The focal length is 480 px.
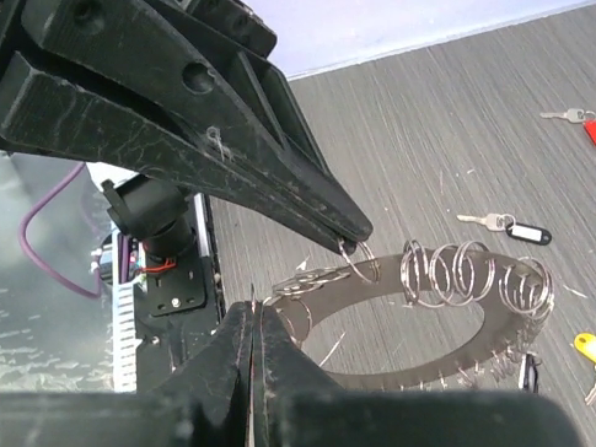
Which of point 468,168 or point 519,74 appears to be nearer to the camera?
point 468,168

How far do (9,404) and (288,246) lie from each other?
22.14 inches

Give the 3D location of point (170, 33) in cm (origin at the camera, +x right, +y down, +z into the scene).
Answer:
(-3.3, -4.9, 12.5)

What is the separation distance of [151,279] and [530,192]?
46.9 cm

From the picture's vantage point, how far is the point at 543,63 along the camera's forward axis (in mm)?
720

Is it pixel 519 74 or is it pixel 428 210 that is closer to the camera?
pixel 428 210

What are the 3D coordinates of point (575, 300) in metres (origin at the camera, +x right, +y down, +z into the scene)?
(0.292, 0.082, 0.524)

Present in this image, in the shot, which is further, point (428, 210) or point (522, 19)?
point (522, 19)

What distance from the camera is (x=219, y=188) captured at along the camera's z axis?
0.154 meters

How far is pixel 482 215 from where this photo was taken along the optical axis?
0.592 m

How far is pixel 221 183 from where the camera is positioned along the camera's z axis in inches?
6.04

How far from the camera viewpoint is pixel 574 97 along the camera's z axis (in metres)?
0.679

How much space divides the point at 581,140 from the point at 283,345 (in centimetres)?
65.5

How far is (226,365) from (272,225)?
0.525 m

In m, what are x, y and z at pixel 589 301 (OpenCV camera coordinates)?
(0.304, 0.082, 0.522)

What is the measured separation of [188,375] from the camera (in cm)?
8.7

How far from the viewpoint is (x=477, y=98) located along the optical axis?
696 millimetres

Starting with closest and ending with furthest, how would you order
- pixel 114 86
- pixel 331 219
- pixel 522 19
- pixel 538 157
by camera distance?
1. pixel 114 86
2. pixel 331 219
3. pixel 538 157
4. pixel 522 19

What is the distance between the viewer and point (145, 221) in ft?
1.607

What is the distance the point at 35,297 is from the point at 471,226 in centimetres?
54.7

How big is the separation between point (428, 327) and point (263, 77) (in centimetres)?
40.3

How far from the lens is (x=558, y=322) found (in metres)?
0.512

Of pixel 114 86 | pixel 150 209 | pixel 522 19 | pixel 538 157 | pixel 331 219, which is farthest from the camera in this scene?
pixel 522 19
